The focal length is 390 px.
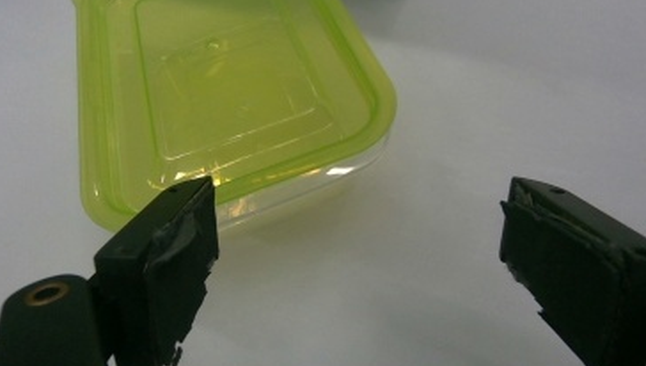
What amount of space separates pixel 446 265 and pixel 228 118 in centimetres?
12.5

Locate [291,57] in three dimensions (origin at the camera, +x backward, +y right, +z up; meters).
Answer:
(-0.212, -0.017, 0.069)

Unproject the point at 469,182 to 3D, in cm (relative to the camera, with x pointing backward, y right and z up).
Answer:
(-17.0, 6.5, 0.0)

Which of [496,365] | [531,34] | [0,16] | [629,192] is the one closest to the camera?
[496,365]

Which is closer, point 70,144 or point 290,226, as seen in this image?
point 290,226

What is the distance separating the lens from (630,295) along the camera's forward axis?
6.2 centimetres

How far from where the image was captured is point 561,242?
0.245 ft

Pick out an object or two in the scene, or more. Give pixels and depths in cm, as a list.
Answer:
- green-lidded container [224,89]: 20.4 cm

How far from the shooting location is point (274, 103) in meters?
0.199

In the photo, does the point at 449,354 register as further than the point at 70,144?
No

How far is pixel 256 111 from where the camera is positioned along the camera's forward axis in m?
0.197

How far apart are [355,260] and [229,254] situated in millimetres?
54

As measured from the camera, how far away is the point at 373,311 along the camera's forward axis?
149 millimetres

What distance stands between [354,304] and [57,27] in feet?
0.868

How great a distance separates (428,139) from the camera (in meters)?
0.182

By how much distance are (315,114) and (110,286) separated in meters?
0.143

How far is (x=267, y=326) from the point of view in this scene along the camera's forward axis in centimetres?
15.2

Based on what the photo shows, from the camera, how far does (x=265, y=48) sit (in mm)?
217
